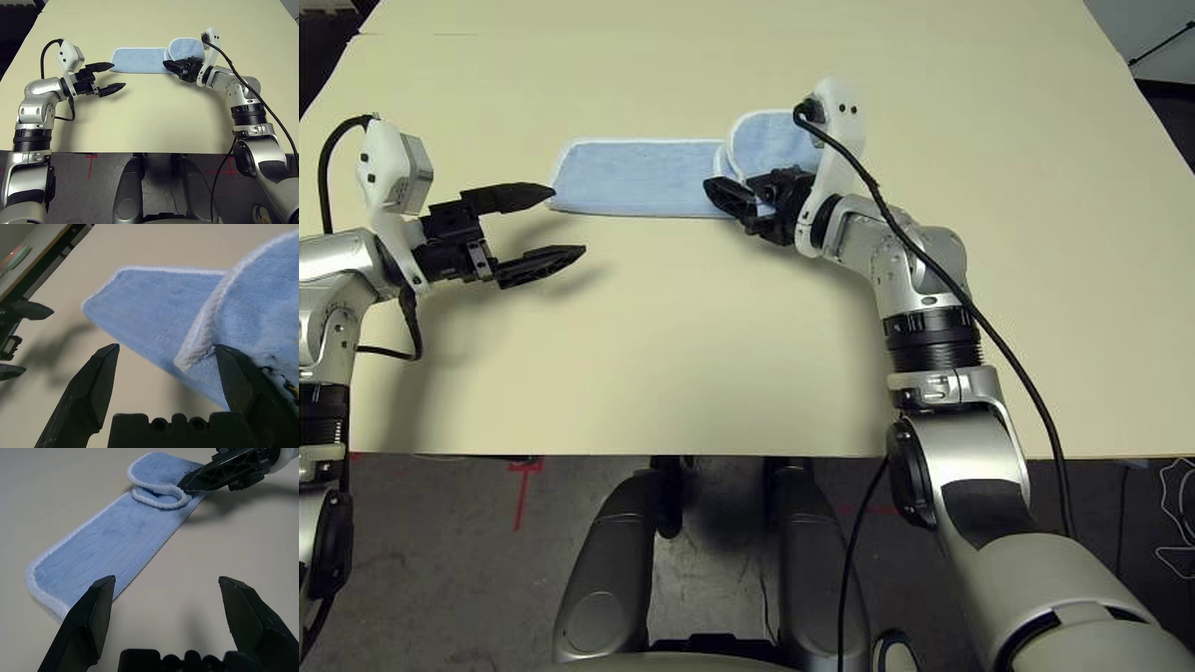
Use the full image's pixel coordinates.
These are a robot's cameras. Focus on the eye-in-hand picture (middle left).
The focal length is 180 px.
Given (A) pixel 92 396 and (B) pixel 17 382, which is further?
(B) pixel 17 382

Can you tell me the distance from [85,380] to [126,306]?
0.165 m

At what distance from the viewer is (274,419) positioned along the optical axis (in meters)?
0.066

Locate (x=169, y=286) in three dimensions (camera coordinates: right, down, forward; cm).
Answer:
(2.5, -5.6, 20.9)

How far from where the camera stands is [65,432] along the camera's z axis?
62mm

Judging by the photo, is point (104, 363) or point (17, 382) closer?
point (104, 363)

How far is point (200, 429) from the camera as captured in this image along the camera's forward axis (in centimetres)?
6.2

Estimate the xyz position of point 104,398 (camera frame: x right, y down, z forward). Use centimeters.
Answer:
(-2.1, 3.1, 9.1)

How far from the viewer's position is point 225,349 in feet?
0.363

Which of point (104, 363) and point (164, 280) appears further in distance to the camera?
point (164, 280)

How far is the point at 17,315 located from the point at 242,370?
0.289 m

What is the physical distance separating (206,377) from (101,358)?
0.079m

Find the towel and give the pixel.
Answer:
(285, 382)

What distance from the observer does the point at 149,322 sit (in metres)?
0.196

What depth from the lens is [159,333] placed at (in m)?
0.181

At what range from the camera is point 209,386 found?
0.132 meters

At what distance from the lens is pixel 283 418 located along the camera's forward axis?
0.062m
